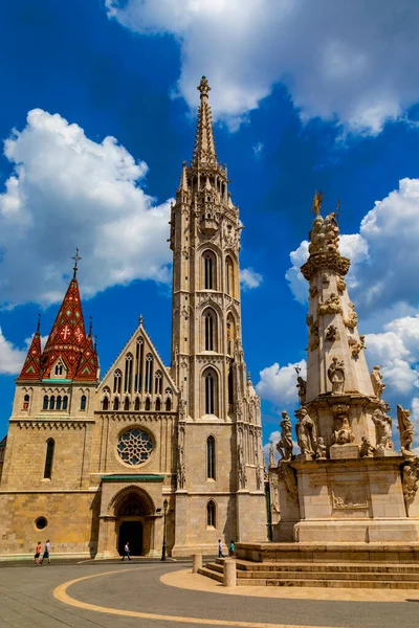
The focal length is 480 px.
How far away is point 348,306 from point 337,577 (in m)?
9.69

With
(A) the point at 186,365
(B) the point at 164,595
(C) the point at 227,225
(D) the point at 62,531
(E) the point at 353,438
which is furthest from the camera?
(C) the point at 227,225

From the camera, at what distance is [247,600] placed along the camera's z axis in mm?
11062

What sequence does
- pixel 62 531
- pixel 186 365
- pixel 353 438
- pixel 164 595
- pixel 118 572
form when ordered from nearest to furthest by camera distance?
pixel 164 595
pixel 353 438
pixel 118 572
pixel 62 531
pixel 186 365

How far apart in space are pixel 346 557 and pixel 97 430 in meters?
29.2

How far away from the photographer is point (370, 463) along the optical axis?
14.3 metres

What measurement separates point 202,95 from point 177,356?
34975 mm

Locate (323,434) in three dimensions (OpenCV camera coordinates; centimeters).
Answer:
(374, 398, 1592)

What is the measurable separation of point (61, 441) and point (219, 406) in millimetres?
13211

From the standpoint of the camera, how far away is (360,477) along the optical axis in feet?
47.5

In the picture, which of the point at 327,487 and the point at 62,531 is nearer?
the point at 327,487

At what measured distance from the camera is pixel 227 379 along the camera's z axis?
43375mm

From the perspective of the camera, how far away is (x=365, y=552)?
41.9ft

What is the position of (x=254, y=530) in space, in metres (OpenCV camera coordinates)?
(3.51, 17.04, 38.16)

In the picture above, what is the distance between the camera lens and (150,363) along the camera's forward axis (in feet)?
139

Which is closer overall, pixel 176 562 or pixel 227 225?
pixel 176 562

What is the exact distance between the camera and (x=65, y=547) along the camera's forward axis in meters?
35.1

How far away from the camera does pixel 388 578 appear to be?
1197 cm

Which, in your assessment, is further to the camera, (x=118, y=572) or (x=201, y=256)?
(x=201, y=256)

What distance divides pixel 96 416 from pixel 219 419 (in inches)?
402

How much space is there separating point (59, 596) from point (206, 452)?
1069 inches

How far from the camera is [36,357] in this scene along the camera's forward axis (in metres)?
41.6

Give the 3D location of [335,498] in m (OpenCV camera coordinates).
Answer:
(3.79, 5.54, 14.52)
